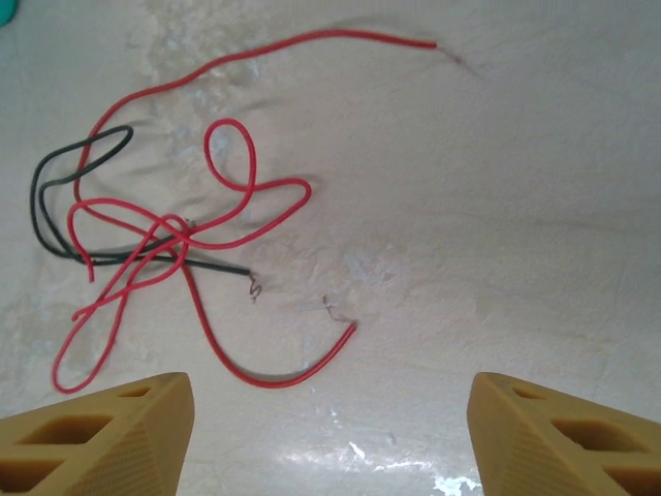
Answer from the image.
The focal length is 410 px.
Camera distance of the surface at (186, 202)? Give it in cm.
Approximately 23.3 cm
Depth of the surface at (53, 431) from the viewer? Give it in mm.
Approximately 71 mm
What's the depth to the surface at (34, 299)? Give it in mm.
Approximately 276 mm
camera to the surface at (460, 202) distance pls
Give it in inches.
Approximately 7.0 in
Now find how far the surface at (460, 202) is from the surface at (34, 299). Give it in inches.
Approximately 11.1 in
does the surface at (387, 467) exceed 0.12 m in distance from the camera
Yes
